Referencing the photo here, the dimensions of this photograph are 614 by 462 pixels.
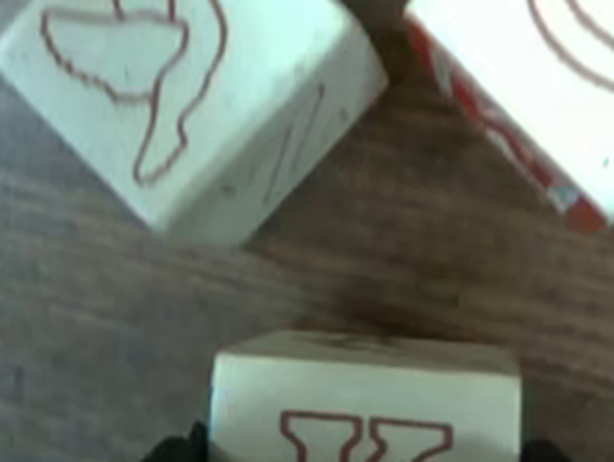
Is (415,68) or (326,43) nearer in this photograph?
(326,43)

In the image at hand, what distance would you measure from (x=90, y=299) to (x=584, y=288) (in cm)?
6.6

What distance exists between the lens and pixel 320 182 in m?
0.121

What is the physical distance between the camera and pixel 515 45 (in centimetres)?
8.7

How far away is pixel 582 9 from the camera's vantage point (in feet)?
0.280

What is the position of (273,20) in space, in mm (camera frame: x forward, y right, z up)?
(92, -3, 22)

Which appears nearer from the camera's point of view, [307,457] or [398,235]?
[307,457]

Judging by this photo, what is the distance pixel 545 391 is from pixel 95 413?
2.35 inches

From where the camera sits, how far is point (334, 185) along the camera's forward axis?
4.74 inches

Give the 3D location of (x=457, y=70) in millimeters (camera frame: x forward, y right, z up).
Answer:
(92, 16, 17)

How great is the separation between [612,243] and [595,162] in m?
0.031

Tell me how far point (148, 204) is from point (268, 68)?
0.061 feet

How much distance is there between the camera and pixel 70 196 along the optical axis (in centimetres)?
12.8

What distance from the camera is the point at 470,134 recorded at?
0.384 feet

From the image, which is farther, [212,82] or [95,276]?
[95,276]

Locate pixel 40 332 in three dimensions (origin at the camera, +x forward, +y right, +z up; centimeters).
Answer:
(12.8, -3.6, -1.4)

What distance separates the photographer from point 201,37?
9.3 centimetres

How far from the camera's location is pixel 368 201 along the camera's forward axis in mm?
119

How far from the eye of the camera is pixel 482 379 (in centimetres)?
8.7
